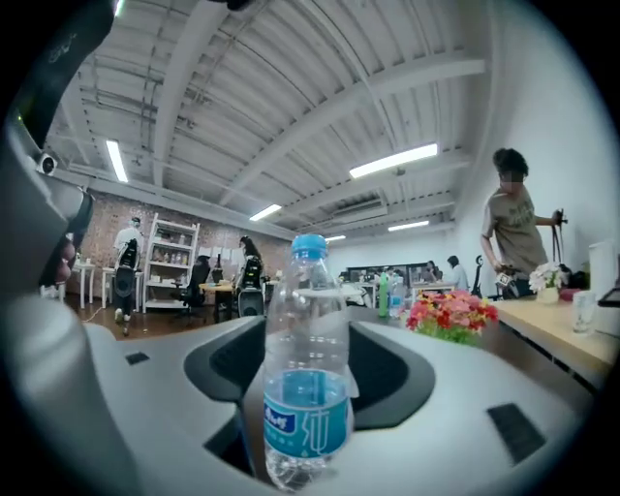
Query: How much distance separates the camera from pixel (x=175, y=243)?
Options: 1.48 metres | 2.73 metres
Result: 2.73 metres
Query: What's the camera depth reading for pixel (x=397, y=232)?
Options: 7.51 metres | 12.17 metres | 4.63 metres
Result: 4.63 metres
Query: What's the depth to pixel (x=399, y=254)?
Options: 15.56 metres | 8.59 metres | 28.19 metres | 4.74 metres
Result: 4.74 metres
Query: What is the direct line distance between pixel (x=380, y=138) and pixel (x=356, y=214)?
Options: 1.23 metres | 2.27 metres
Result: 2.27 metres
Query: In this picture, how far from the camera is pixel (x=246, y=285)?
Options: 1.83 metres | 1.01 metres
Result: 1.83 metres
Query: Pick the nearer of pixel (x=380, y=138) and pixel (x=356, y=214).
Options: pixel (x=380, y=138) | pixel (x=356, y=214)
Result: pixel (x=380, y=138)
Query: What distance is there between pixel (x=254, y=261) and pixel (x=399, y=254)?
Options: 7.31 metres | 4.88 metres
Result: 4.88 metres
